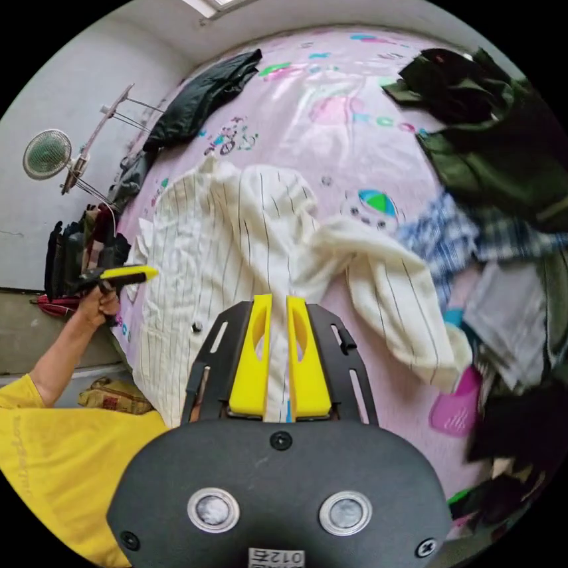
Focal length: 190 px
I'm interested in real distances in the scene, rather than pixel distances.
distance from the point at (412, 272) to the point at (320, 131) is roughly 0.315 meters
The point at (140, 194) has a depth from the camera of 0.576 meters.
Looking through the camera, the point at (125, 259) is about 0.506 meters away.
